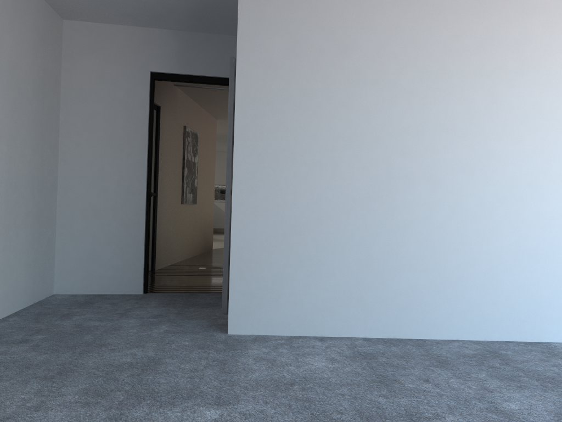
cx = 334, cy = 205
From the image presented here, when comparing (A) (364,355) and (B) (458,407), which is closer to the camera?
(B) (458,407)

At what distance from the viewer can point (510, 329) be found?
129 inches

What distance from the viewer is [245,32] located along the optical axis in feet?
10.6

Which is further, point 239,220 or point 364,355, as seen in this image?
point 239,220

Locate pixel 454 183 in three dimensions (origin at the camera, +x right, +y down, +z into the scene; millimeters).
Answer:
(815, -155, 3261)

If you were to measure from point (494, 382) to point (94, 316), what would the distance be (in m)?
2.83

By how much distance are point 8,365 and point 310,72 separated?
2408 millimetres

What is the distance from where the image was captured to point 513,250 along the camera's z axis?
3270mm

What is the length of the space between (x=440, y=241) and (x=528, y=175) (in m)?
0.75

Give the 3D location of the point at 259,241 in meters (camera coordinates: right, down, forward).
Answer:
(-0.50, 0.24, 3.22)

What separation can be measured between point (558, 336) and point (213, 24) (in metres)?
3.82

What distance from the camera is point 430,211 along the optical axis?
10.7 feet

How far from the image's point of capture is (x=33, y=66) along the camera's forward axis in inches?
151

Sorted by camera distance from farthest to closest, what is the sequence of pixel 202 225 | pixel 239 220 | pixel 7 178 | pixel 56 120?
pixel 202 225 > pixel 56 120 > pixel 7 178 > pixel 239 220

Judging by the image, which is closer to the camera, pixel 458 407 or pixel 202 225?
pixel 458 407

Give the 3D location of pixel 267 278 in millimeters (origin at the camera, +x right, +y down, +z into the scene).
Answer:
(-449, 485, 3226)

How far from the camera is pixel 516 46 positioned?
129 inches

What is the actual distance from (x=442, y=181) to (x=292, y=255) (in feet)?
3.70

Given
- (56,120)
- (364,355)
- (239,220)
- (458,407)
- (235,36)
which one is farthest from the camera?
(235,36)

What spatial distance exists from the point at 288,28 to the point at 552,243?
2.30m

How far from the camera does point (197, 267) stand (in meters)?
6.53

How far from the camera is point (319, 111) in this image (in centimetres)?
324

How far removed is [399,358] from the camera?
2.81m
